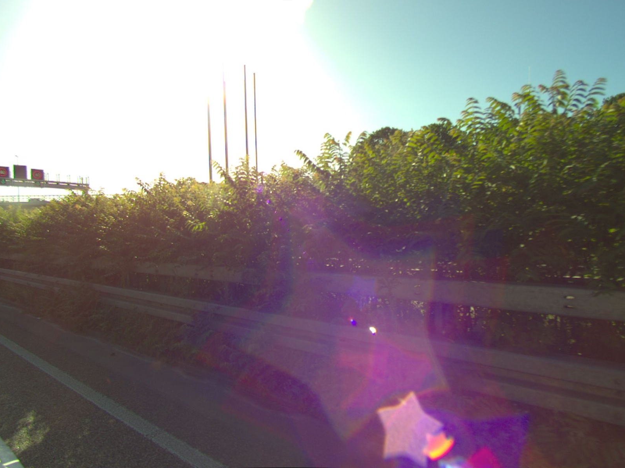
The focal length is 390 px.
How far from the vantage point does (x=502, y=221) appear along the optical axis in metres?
3.20

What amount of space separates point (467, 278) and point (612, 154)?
4.08 ft

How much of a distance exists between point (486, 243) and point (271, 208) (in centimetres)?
221

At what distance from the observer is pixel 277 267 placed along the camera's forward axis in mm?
4209

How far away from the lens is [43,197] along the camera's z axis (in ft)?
211

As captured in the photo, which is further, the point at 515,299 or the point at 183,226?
the point at 183,226

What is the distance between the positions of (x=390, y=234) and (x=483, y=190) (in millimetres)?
820

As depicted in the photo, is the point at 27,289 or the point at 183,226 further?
the point at 27,289

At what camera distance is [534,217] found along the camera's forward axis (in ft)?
9.38

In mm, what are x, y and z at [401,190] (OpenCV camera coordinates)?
(761, -361, 3411)

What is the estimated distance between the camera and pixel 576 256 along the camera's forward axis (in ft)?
8.66

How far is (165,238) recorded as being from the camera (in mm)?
5760

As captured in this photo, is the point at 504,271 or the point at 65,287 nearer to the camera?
the point at 504,271

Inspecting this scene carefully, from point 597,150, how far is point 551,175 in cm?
34

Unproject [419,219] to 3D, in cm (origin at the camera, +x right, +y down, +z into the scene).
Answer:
(105, -14, 392)

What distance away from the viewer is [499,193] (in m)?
2.99

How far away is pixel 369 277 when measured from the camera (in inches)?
134

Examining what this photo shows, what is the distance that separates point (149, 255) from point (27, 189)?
52.1 metres

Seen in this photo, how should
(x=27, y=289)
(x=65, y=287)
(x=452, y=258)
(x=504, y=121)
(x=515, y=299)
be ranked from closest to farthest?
(x=515, y=299) → (x=452, y=258) → (x=504, y=121) → (x=65, y=287) → (x=27, y=289)

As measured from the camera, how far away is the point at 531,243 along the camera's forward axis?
2.96 meters

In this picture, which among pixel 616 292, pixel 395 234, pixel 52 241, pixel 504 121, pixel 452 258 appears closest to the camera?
pixel 616 292

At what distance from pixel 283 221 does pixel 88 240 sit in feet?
16.1

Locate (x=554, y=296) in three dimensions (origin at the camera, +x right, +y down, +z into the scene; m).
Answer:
(1.55, 0.39, 2.60)
